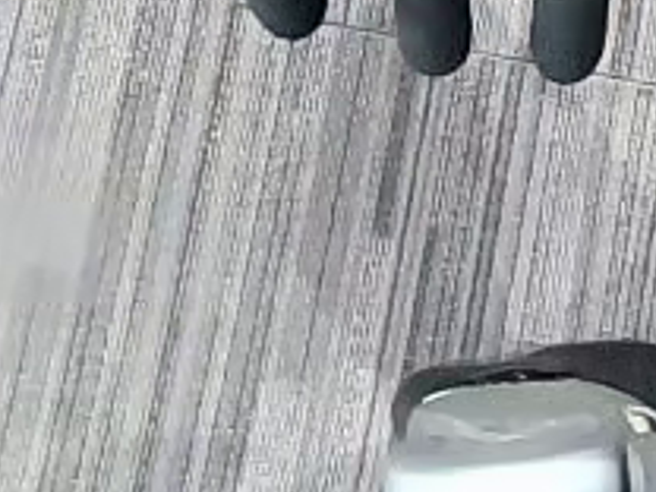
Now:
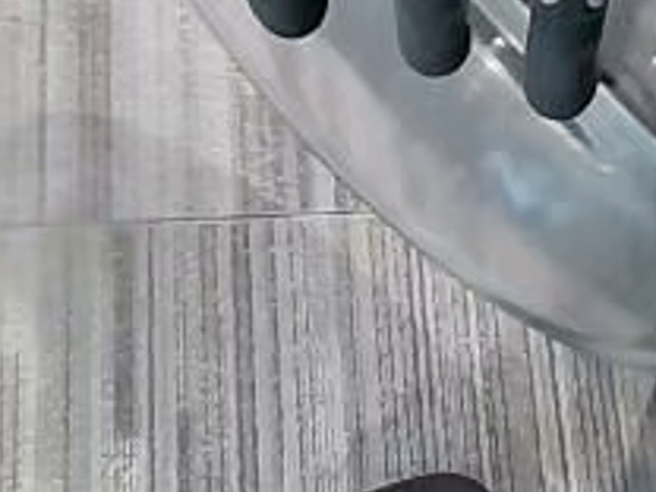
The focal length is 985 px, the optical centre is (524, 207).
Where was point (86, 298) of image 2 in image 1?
[371, 102]
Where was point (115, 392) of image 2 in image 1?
[378, 194]
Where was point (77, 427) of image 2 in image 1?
[342, 216]
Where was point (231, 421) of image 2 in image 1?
[472, 246]
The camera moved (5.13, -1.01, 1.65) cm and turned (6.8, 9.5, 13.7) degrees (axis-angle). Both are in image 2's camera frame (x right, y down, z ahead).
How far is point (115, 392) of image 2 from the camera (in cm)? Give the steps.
In image 1: (378, 194)
Lens distortion: small
Without the rotation = (378, 194) rotated by (-6.8, -9.5, -13.7) degrees = (220, 369)
Shift in x = 220 - 115 = 105 px
Pixels from centre = 220 - 524 = -304 px
Depth = (focal length * move right - pixels from centre * move ahead) / shift = (985 * 5.13 - (-304) * 1.65) / 105 = (5053.05 - (-501.6)) / 105 = 5554.65 / 105 = 52.9 cm
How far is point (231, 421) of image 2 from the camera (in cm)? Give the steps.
In image 1: (472, 246)
Lens distortion: small
Without the rotation = (472, 246) rotated by (-6.8, -9.5, -13.7) degrees = (330, 397)
Shift in x = 330 - 231 = 99 px
Pixels from centre = 330 - 524 = -194 px
Depth = (focal length * move right - pixels from centre * move ahead) / shift = (985 * 5.13 - (-194) * 1.65) / 99 = (5053.05 - (-320.1)) / 99 = 5373.15 / 99 = 54.3 cm
